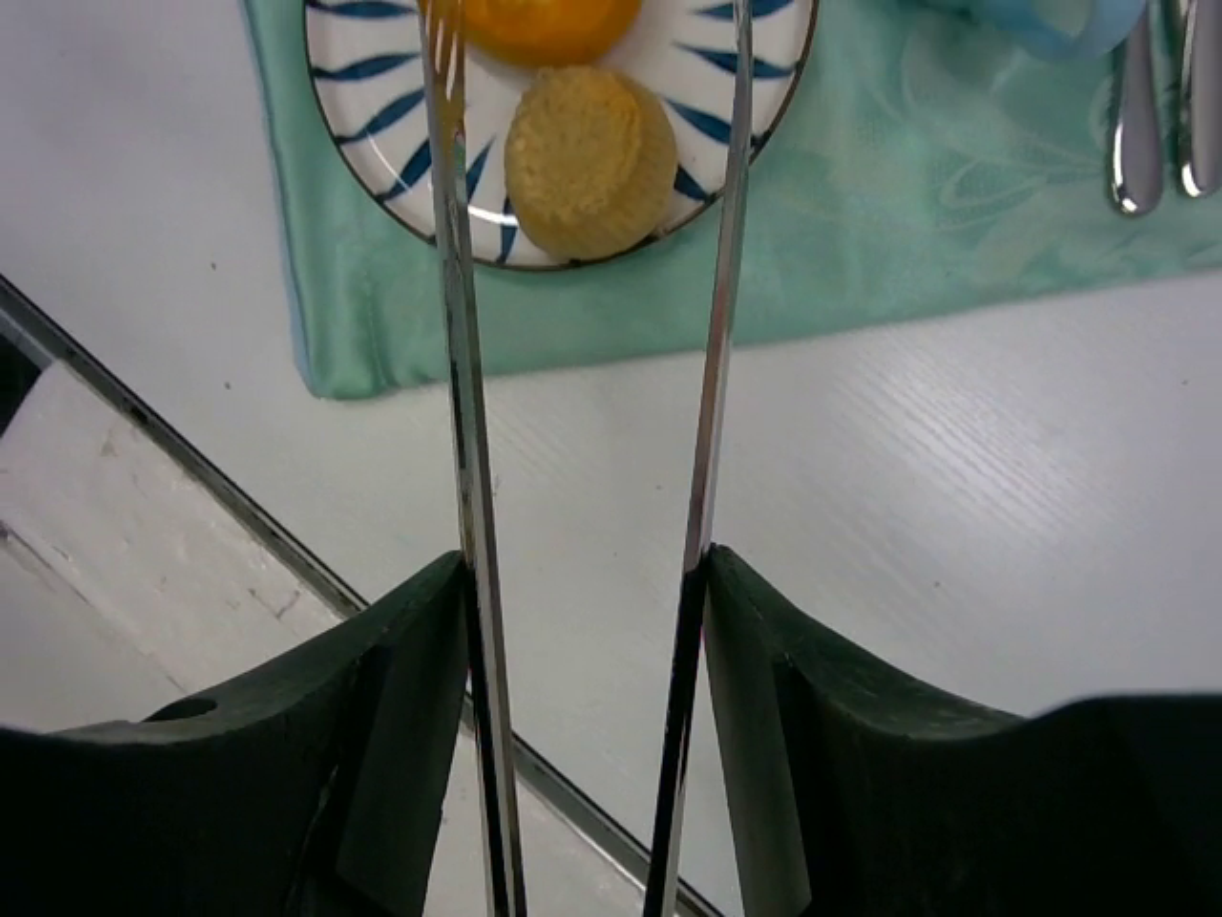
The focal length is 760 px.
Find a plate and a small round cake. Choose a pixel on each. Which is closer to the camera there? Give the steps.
Plate: pixel (363, 42), depth ≈ 30.2 cm
Small round cake: pixel (592, 157), depth ≈ 25.7 cm
Compare the depths: 25.7 < 30.2
Closer to the camera: small round cake
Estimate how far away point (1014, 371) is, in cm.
28.2
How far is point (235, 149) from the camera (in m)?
0.329
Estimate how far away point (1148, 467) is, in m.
0.278
